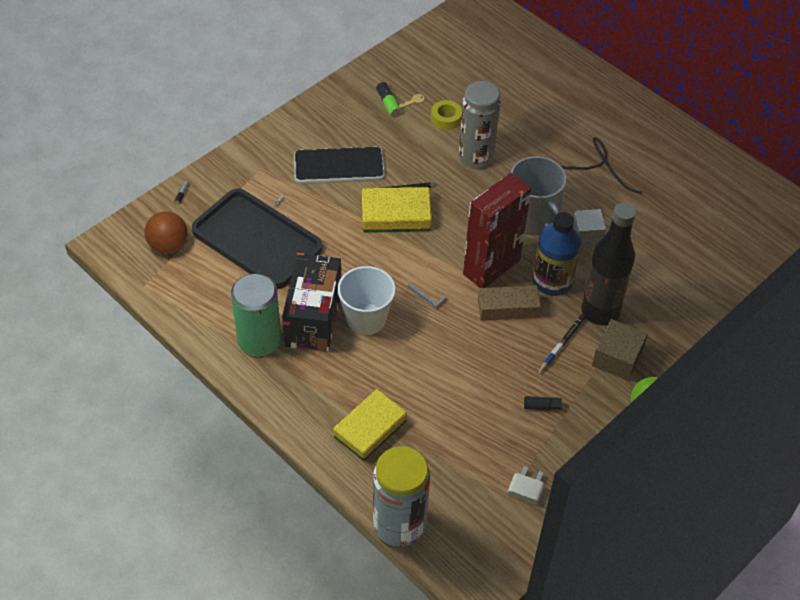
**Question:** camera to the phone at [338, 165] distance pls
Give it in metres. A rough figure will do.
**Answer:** About 2.1 metres.

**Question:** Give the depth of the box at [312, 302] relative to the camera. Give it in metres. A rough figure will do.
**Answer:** About 1.9 metres.

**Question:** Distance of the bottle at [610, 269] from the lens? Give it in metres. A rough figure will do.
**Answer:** About 1.8 metres.

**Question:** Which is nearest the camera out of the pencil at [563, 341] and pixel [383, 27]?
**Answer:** The pencil at [563, 341].

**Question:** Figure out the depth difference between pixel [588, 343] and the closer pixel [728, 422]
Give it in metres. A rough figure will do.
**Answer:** About 0.4 metres.

